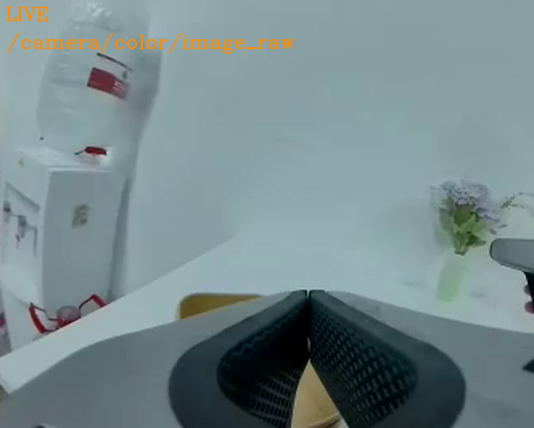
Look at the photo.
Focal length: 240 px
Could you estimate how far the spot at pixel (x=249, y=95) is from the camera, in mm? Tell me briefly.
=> Somewhere near 687 mm.
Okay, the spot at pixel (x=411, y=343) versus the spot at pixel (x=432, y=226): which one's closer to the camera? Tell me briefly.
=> Looks like the spot at pixel (x=411, y=343).
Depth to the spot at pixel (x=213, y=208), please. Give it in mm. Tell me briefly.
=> Estimated at 749 mm.
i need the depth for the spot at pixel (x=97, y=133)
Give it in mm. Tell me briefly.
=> I'd say 678 mm.
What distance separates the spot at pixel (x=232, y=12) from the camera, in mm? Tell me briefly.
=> Estimated at 671 mm.
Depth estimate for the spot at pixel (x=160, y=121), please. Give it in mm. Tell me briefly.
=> I'd estimate 765 mm.
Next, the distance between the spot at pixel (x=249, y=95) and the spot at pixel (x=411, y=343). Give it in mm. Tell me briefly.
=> Close to 747 mm.
